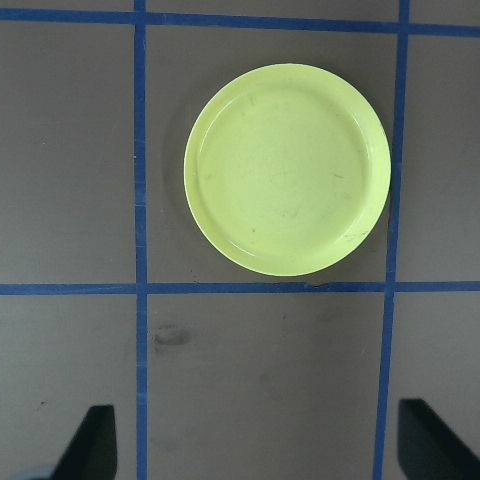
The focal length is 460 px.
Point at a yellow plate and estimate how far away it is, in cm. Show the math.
Position in the image: (288, 150)
Edges: (287, 64), (287, 275)
Apparent span = 275 - 64 = 211 px
True span ≈ 18.8 cm
Distance = focal length * true span / apparent span = 460 * 18.8 / 211 = 41.0 cm
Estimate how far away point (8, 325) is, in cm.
42.6
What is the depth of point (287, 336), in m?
0.449
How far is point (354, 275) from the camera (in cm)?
44.7
